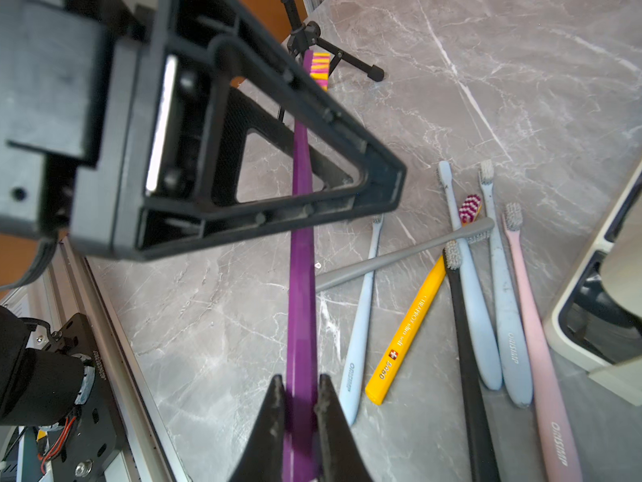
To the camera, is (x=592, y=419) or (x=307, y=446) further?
(x=592, y=419)

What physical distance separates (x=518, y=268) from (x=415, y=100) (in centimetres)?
22.9

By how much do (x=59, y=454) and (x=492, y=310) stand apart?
0.412 metres

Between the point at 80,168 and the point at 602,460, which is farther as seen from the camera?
the point at 602,460

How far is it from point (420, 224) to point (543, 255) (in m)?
0.092

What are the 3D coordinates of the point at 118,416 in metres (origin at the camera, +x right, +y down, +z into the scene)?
(-0.205, 0.165, 0.261)

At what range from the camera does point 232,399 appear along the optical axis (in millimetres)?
236

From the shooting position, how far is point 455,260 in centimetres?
22.1

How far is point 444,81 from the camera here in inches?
13.75

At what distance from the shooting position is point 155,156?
0.061m

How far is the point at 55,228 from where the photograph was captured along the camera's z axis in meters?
0.063

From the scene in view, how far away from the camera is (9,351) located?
8.76 inches

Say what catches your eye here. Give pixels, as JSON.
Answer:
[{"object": "purple toothbrush", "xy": [301, 251]}]

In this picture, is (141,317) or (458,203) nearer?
(458,203)

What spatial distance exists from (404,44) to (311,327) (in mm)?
466

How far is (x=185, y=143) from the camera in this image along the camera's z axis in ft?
0.223

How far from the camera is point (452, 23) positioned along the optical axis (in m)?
0.404

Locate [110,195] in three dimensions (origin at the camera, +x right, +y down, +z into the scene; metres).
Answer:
(-0.049, -0.010, 0.059)
